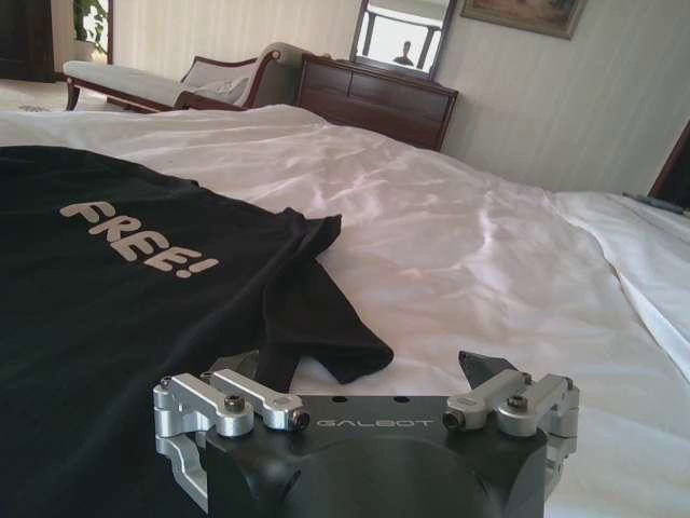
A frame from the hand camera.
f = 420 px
Query: Estimate the real-world distance between the point at 312,40 and the point at 142,22. Answer in meters. A rough figure will do.
Result: approximately 1.6 metres
Query: Estimate the real-world distance between the point at 666,50 and the point at 16,264. Answer in meters. A rough figure will do.
Result: approximately 3.8 metres
Query: Estimate the real-world distance between the point at 189,71 and the point at 391,109. Answer in meters. A rough figure will do.
Result: approximately 1.9 metres
Query: Give the depth of the point at 312,40 relative to the camera. Answer in meters. A rough figure will do.
Result: approximately 3.4 metres
